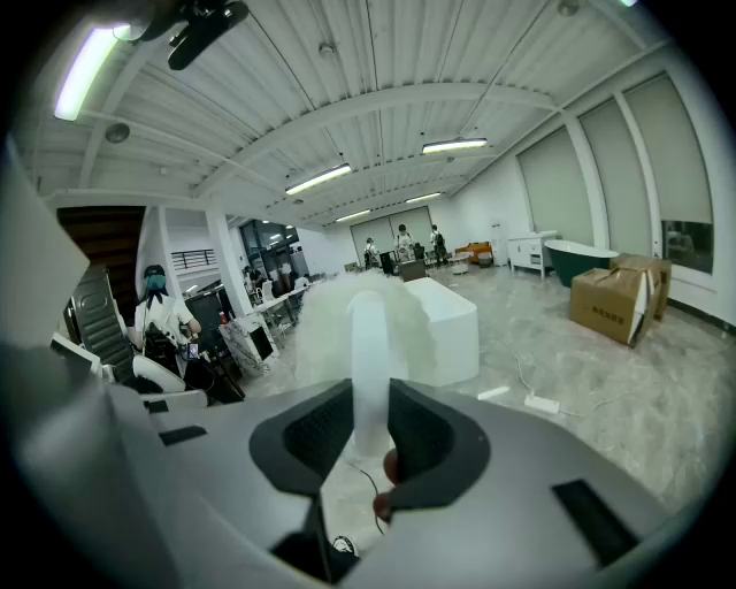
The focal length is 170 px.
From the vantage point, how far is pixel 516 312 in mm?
1800

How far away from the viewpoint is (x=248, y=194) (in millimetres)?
2612

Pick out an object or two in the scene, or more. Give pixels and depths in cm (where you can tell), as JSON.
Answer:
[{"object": "green tub", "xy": [581, 255]}, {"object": "white bathtub", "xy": [446, 324], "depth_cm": 108.5}, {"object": "cardboard box", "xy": [621, 299]}]

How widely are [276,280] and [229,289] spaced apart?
502.7 centimetres

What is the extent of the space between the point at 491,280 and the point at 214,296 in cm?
513.6

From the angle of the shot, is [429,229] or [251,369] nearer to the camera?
[251,369]

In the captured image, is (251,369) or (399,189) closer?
(251,369)

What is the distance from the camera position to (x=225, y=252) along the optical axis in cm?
222.2

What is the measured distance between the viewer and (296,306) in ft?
12.302

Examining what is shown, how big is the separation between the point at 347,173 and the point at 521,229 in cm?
417.4

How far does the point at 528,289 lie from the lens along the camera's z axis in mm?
2258

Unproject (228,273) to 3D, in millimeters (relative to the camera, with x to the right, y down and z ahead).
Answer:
(-2279, -350, 2253)

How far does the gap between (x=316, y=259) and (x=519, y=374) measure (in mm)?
6594

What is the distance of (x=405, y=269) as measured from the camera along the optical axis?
333.4 centimetres

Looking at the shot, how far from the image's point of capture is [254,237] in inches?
259.21

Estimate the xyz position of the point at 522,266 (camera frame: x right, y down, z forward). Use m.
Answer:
(3.188, -0.622, 3.002)

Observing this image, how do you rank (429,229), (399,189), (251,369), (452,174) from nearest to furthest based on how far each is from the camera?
(251,369), (452,174), (399,189), (429,229)

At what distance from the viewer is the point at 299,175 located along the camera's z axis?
8.767 feet
